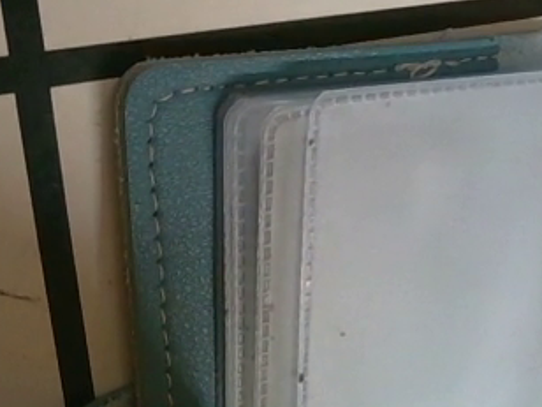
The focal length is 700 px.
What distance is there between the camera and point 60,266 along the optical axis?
0.264ft

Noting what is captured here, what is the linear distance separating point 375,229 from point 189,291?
2.7cm

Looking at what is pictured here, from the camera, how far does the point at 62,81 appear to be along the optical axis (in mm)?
75

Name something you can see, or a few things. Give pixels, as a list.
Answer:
- clear pockets (463, 310)

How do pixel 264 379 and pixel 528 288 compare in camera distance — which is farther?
pixel 528 288

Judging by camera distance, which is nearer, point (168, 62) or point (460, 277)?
point (168, 62)

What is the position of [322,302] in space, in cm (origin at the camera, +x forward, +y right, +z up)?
(9.4, 0.7, -1.3)

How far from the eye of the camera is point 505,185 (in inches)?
4.25

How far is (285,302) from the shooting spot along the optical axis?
0.092 m

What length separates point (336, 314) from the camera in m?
0.096

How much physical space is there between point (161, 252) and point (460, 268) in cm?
4.7

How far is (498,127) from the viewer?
0.343 feet

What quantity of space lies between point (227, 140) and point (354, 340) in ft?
0.115

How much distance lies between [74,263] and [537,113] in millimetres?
71

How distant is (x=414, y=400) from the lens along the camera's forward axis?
108 mm

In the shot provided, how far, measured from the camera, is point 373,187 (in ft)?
0.310

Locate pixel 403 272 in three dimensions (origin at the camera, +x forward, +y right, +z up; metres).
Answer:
(0.101, 0.019, -0.010)
